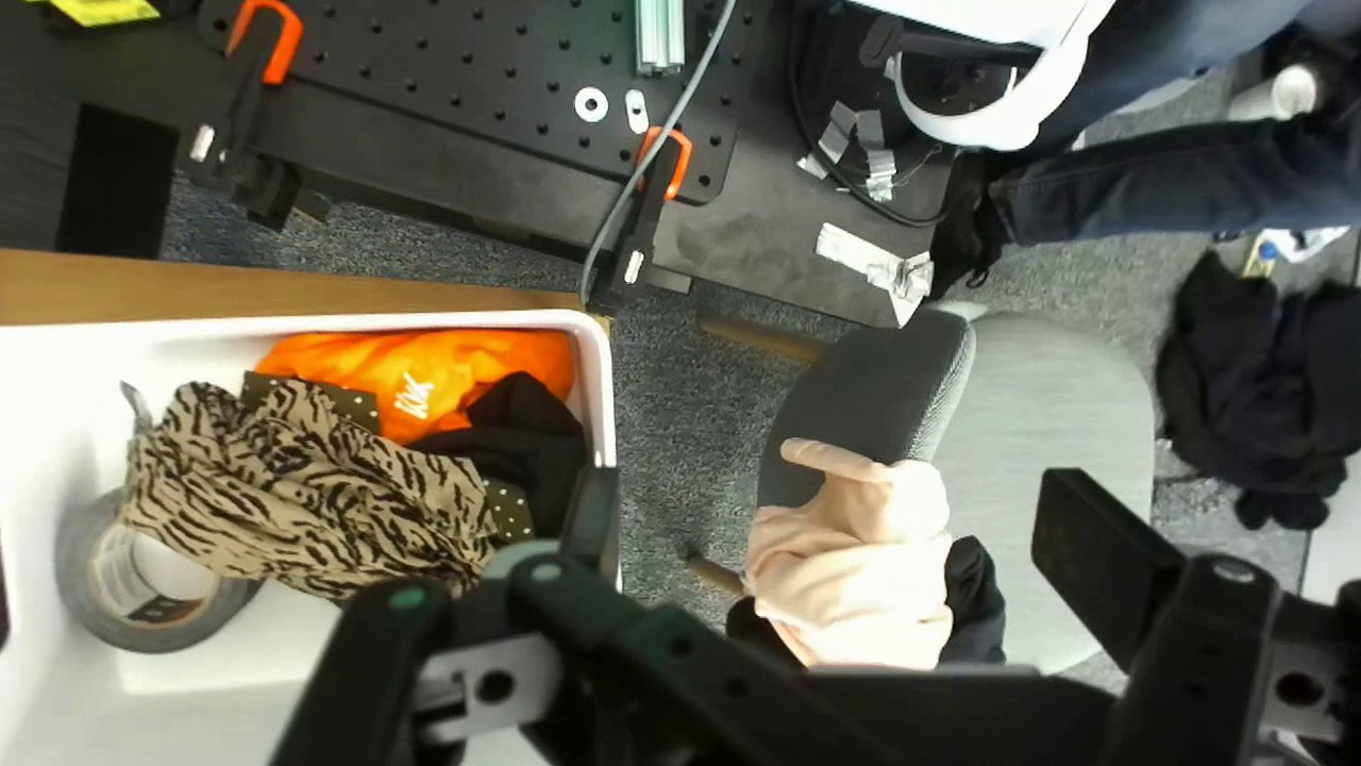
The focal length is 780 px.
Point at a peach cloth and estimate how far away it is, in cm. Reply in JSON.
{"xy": [847, 554], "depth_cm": 50.9}
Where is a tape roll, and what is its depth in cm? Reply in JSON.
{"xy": [149, 623], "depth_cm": 54.0}
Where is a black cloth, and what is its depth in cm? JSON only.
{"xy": [522, 443], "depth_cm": 54.6}
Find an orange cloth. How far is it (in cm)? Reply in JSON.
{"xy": [427, 370], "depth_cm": 55.2}
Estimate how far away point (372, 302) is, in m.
0.576
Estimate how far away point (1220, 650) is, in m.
0.091
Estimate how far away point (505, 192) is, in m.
0.466
